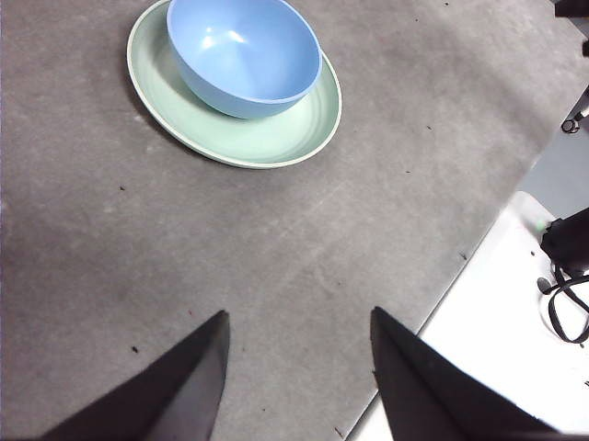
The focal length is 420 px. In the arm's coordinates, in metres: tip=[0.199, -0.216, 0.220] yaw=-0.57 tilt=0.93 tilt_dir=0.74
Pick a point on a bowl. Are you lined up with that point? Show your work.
Bowl: at (244, 50)
Going straight down, the gripper lands at: (207, 404)
Offset right in the image: about -0.002 m
Offset up in the image: about 0.330 m
Image right, in the arm's axes = (cos(yaw), sin(yaw)) = (cos(-0.57), sin(-0.57)) = (0.842, -0.540)
Image up, in the arm's axes = (-sin(yaw), cos(yaw)) = (0.540, 0.842)
Move = offset right * image right + offset up * image up = -0.002 * (0.842, -0.540) + 0.330 * (0.540, 0.842) = (0.177, 0.279) m
Goal = tip + move = (0.199, -0.216) + (0.177, 0.279) = (0.376, 0.063) m
Distance to move = sqrt(0.177^2 + 0.279^2) = 0.330 m
Lined up (within 0.02 m)? 0.330 >= 0.02, so no
